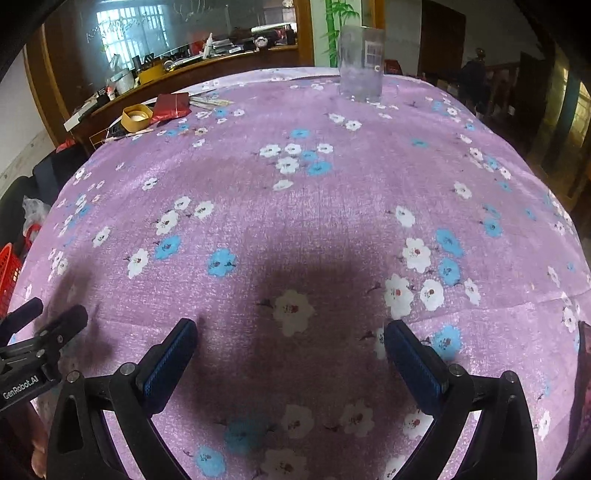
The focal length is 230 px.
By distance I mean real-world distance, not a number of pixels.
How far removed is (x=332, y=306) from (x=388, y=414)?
2.73 inches

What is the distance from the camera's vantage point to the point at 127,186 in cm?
22.4

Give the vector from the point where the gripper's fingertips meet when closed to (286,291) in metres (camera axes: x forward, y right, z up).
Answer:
(0.002, -0.004, 0.015)

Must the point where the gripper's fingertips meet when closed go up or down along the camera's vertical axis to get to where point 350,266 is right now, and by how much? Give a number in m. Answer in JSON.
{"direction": "up", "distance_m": 0.030}

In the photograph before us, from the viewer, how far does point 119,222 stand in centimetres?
18.5

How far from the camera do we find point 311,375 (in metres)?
0.10

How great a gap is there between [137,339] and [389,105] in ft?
1.54

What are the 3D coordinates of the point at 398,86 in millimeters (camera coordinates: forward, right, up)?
(371, 246, 388)

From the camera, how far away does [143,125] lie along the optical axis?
344mm

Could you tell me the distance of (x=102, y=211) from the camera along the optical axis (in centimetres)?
20.5

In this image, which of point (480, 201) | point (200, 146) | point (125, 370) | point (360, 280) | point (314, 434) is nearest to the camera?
point (125, 370)

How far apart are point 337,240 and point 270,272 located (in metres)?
0.05

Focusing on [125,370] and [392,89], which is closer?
[125,370]

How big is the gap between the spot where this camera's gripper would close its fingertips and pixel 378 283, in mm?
55

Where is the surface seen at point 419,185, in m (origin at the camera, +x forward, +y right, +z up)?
(0.179, 0.118, 0.064)

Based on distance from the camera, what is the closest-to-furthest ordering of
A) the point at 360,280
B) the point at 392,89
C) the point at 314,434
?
the point at 314,434
the point at 360,280
the point at 392,89

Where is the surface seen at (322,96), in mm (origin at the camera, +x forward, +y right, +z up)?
(336, 57, 290)

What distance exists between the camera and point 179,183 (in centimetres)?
20.9

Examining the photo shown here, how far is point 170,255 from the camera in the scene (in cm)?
15.5

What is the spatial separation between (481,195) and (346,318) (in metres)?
0.20

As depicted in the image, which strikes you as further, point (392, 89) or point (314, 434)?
point (392, 89)

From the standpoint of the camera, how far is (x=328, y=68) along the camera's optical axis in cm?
43.6

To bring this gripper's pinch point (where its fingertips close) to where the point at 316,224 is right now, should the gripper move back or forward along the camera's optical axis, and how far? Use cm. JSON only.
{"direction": "forward", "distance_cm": 3.1}

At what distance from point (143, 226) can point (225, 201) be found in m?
0.08

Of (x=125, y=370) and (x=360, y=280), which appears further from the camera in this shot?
(x=360, y=280)

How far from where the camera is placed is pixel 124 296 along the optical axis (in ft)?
0.45

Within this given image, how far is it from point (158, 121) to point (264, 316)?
1.426 feet
